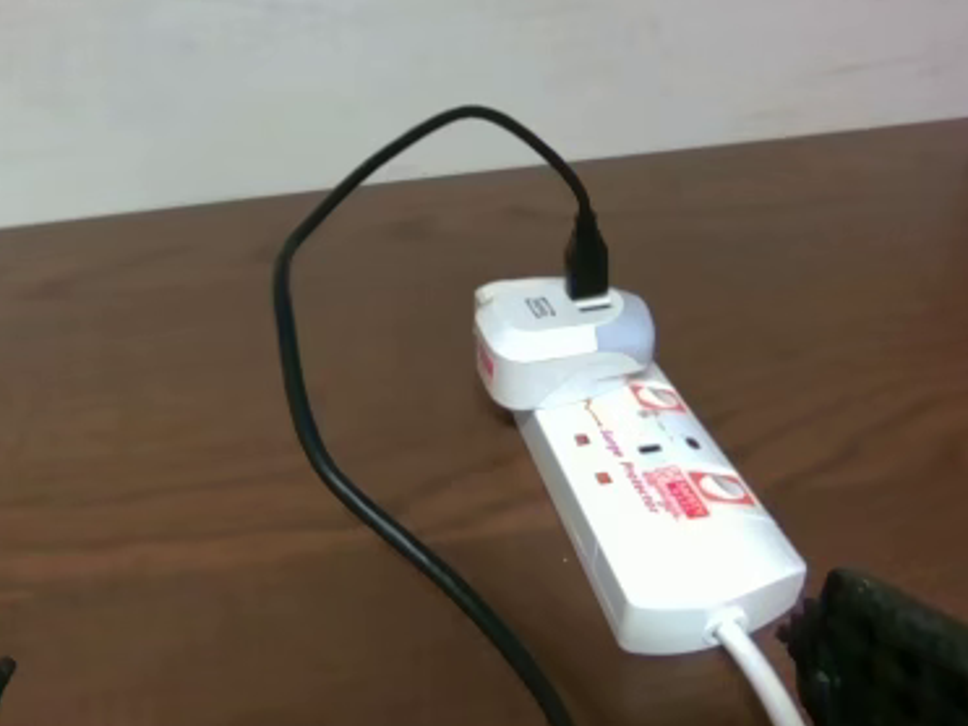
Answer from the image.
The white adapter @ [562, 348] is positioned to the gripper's right.
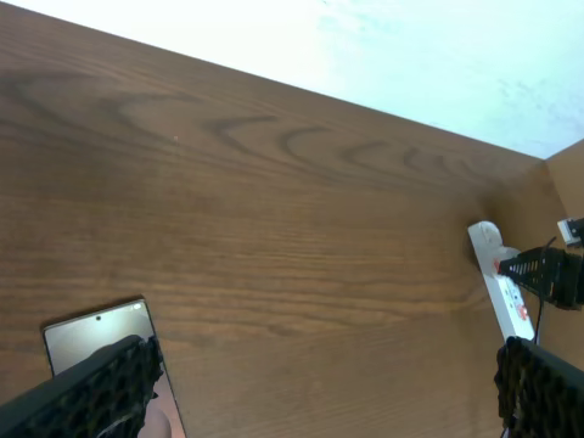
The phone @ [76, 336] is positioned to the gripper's left.
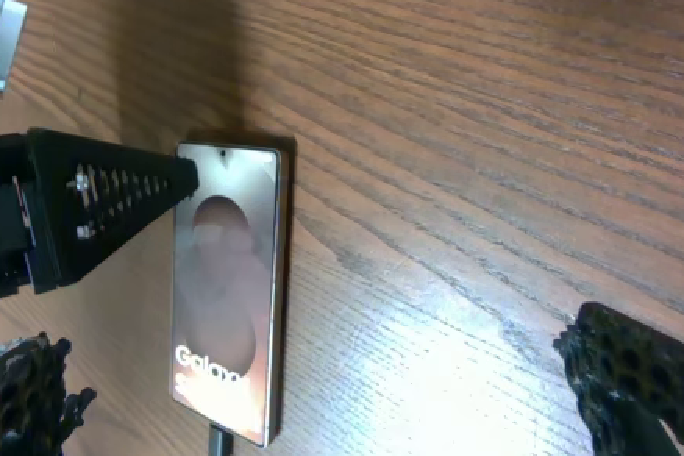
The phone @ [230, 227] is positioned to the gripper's left.
